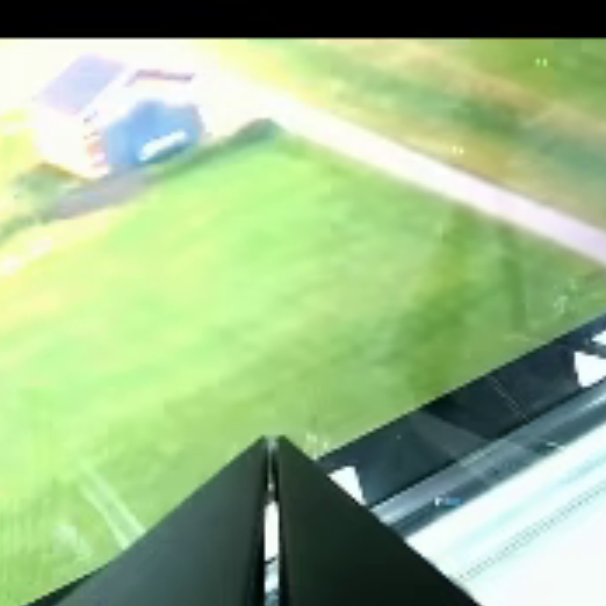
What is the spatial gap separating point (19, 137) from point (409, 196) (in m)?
0.17

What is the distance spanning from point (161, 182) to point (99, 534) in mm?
137

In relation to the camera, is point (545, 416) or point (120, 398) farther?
point (545, 416)

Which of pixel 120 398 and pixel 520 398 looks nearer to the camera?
pixel 120 398

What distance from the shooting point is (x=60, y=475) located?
12.00 inches

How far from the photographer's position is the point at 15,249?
11.28 inches

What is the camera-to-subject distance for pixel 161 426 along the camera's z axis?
32.3 centimetres

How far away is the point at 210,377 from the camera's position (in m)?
0.33

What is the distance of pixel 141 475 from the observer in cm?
32.2

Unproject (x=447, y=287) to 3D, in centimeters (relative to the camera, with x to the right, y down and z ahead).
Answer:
(6.6, -0.7, 38.8)

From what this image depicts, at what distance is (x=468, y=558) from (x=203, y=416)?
0.18m

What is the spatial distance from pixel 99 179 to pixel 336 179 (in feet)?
0.33

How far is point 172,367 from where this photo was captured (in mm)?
321

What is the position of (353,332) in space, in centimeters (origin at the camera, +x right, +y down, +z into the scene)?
(2.2, 1.3, 36.3)

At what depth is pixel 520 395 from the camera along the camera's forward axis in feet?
1.41

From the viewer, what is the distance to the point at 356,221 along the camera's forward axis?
35.4 cm

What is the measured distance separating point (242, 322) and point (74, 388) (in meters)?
0.07

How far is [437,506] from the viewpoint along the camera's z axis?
16.32 inches

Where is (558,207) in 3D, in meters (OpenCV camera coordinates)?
(0.123, -0.046, 0.415)

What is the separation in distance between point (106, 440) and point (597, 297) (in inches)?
10.49

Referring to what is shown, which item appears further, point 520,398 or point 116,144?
point 520,398
